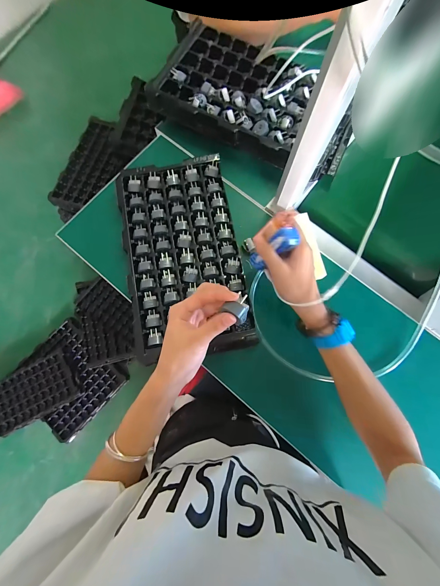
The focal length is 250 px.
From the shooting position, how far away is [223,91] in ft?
1.504

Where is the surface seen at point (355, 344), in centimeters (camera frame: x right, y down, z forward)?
(24.9, 9.4, 45.4)

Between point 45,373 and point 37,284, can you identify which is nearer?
point 45,373

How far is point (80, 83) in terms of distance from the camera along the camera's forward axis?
5.749 ft

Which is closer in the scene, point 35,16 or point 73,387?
point 73,387

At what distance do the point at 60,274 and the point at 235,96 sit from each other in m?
1.226

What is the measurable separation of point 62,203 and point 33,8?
5.755 ft

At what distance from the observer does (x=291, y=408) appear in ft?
1.348

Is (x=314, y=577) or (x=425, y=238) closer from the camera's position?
(x=314, y=577)

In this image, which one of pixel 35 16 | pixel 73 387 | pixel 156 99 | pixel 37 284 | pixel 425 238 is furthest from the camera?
pixel 35 16

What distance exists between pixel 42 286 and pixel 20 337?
0.259 meters

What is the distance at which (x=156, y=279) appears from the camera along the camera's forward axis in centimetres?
42.7

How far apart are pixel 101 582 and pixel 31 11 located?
2647 mm

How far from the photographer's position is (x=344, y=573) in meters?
0.191

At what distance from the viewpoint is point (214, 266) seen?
0.437 metres

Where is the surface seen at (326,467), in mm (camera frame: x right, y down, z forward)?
(155, 255, 361)

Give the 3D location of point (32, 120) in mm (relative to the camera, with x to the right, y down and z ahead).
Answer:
(-1191, -1092, 1569)

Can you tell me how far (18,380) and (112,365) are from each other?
1.324 ft

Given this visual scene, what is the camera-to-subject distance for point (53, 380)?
3.589 ft

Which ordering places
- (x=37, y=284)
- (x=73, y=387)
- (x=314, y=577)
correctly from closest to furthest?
(x=314, y=577), (x=73, y=387), (x=37, y=284)

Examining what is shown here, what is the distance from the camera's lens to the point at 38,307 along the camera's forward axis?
1.241 m

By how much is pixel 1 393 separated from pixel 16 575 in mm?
1225

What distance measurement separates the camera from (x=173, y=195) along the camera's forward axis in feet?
1.514
